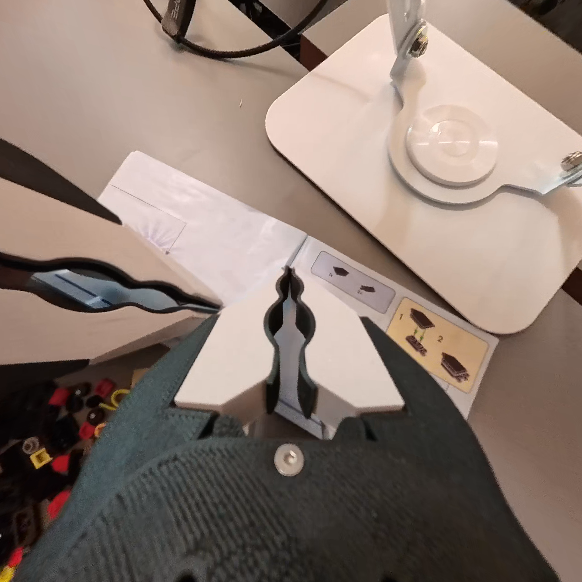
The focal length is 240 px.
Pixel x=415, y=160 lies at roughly 16 cm from the camera.
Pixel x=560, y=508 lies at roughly 14 cm from the camera.
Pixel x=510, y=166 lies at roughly 17 cm from the camera.
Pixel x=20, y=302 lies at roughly 8 cm from the camera.
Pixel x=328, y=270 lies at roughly 16 cm from the camera.
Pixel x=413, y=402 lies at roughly 6 cm from the camera.
